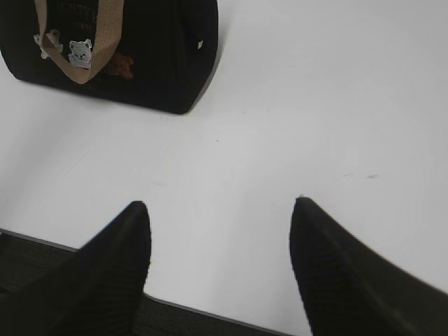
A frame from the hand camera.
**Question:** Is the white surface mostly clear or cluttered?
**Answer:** Mostly clear

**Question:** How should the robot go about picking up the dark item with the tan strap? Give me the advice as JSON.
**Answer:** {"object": "dark item with a tan strap", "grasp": "close the fingers around the tan strap", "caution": "lift slowly, since the contents and weight can't be seen"}

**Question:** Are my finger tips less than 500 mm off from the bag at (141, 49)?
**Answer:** Yep.

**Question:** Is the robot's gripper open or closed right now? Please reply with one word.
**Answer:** Open

